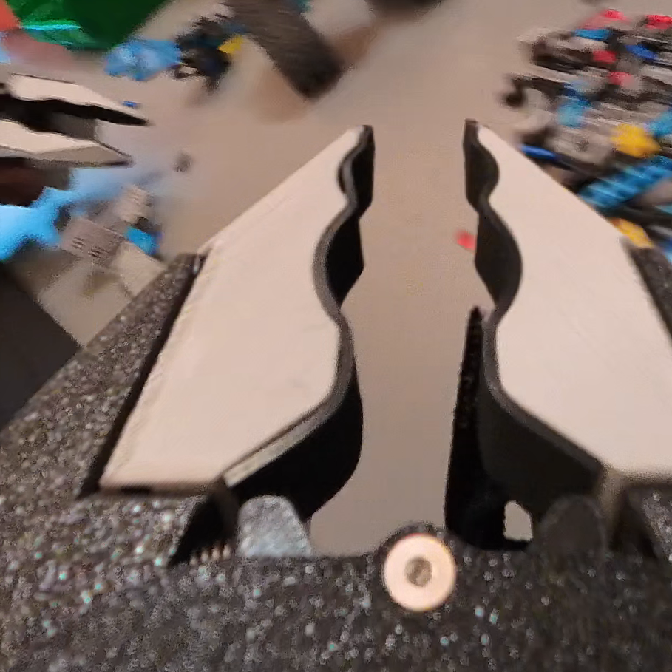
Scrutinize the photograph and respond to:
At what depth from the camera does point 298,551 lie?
6.4 cm

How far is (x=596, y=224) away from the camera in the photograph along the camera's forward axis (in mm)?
92

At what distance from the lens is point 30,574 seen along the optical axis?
0.07 meters

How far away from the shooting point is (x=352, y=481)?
0.26 metres

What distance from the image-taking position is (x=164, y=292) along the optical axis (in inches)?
3.64

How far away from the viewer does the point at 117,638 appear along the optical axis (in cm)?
5.8

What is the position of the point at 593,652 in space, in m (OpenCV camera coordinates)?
(0.021, 0.024, 0.051)

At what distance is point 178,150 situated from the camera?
0.50 metres

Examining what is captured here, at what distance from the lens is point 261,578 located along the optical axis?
59mm

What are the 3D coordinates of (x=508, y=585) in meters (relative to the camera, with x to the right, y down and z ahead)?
(0.015, 0.020, 0.055)

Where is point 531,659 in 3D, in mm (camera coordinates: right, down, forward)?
(16, 24, 52)

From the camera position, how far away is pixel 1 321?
451mm
